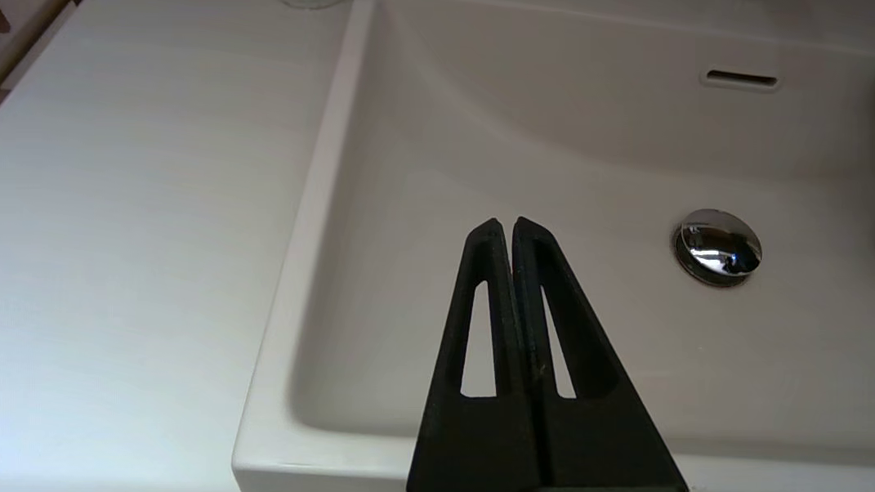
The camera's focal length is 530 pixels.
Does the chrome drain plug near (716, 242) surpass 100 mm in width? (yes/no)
No

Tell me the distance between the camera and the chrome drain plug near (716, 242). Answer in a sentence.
Seen from the camera, the chrome drain plug near (716, 242) lies at a depth of 431 mm.

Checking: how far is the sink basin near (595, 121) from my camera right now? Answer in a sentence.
The camera sees the sink basin near (595, 121) at a depth of 448 mm.

